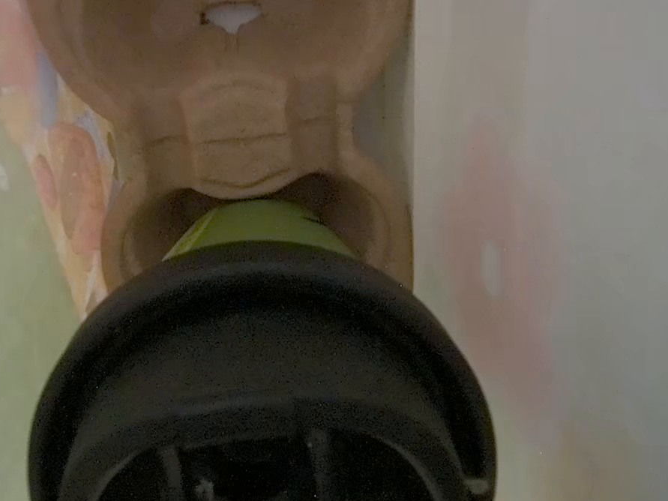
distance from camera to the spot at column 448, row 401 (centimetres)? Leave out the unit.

9.6

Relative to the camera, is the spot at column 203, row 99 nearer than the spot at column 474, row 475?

No.

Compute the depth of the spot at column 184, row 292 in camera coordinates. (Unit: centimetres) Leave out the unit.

8.4

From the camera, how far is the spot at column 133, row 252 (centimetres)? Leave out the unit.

16.0

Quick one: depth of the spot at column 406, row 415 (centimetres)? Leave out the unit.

7.8

